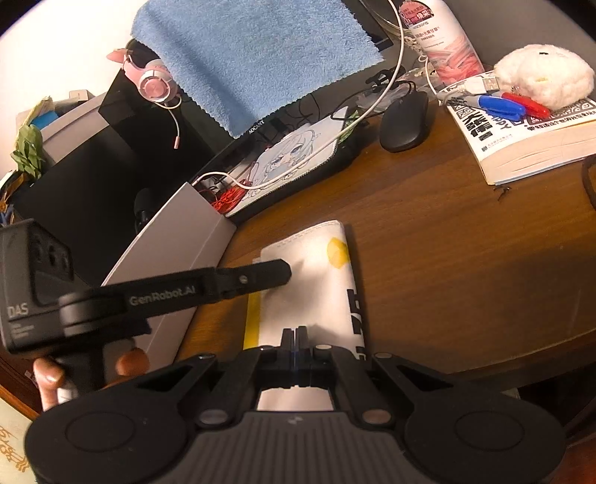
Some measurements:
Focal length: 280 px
need distance the bag at pixel (320, 283) to the spot at pixel (452, 104)
About 21.7 centimetres.
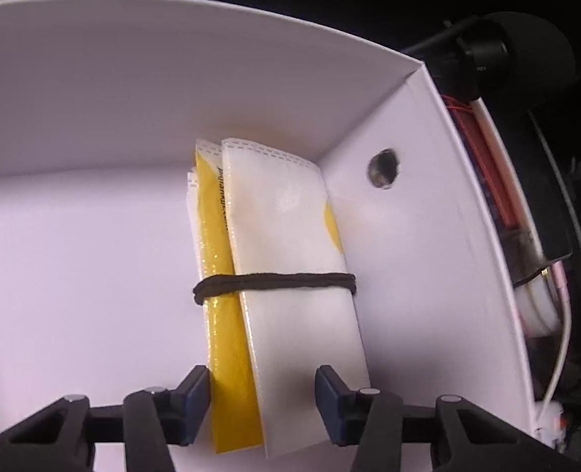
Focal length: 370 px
need distance the spot at pixel (29, 272) to the spot at pixel (140, 236)
About 6.4 centimetres.
